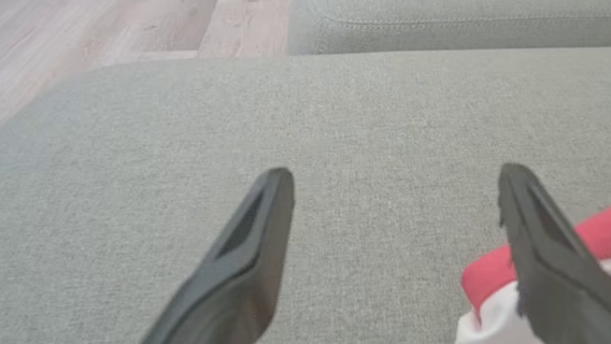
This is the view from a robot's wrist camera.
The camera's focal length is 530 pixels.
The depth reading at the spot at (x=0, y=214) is 345 millimeters.
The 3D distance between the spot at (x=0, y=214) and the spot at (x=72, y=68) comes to 1041 millimeters.
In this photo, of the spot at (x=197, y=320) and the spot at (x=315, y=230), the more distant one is the spot at (x=315, y=230).
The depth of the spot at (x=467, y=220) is 282 millimeters.
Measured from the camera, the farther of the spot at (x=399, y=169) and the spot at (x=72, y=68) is the spot at (x=72, y=68).
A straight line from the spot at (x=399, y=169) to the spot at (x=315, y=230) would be 69 millimeters long.
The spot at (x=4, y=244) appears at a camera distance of 321 millimeters.
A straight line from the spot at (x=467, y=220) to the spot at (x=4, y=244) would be 257 millimeters long.
